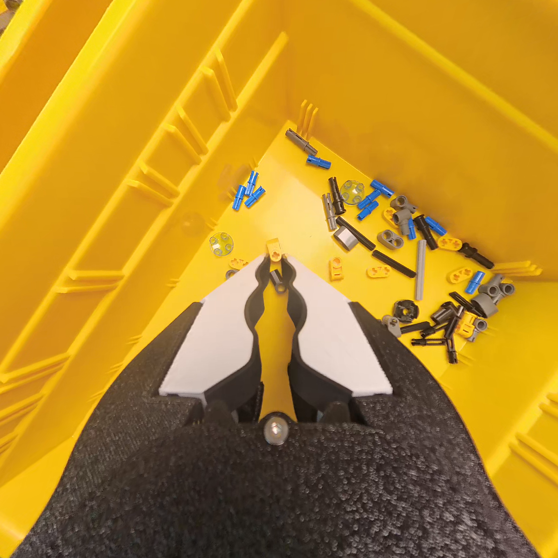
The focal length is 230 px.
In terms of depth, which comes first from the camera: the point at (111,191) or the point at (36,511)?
point at (111,191)
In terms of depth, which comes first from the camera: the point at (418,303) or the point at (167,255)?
point at (167,255)
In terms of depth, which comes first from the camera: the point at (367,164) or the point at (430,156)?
point at (430,156)
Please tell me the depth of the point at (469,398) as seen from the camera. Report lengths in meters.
0.135
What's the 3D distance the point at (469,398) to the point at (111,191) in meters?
0.202
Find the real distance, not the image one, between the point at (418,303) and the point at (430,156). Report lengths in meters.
0.089
